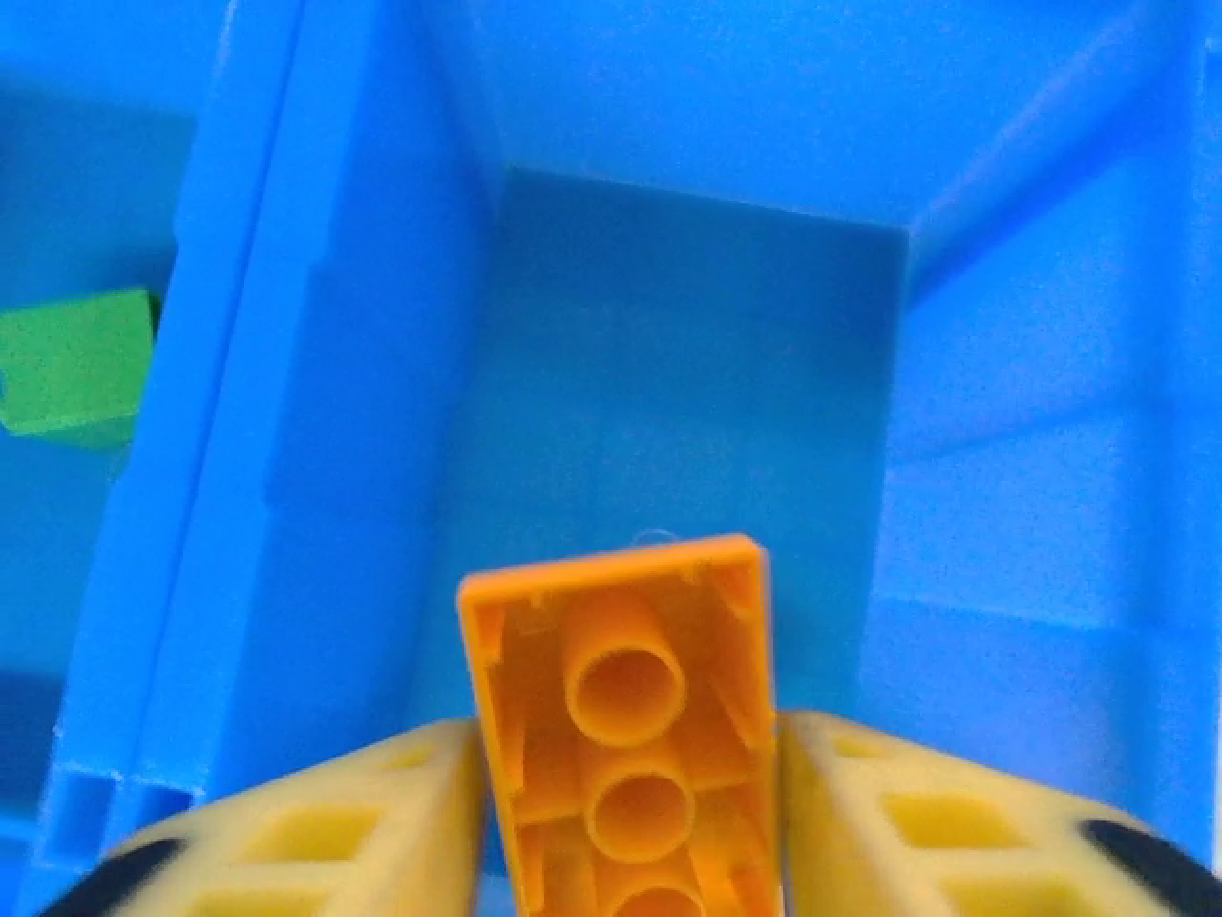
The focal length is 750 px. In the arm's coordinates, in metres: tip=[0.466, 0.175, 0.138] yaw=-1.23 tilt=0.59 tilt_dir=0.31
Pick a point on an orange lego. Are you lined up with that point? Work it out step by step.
Orange lego: pixel (621, 669)
Where the gripper would land: (630, 751)
Gap right in the image ≈ -0.001 m
Gap up in the image ≈ 0.011 m
Image right, in the arm's axes = (cos(yaw), sin(yaw)) = (cos(-1.23), sin(-1.23)) = (0.334, -0.942)
Image up, in the arm's axes = (-sin(yaw), cos(yaw)) = (0.942, 0.334)
Move = gap right × image right + gap up × image up = -0.001 × (0.334, -0.942) + 0.011 × (0.942, 0.334) = (0.010, 0.005) m
Target = tip + move = (0.466, 0.175) + (0.010, 0.005) = (0.476, 0.180) m
Length of the move = √(0.010² + 0.005²) = 0.011 m
Lined up (within 0.02 m)? 0.011 < 0.02, so yes
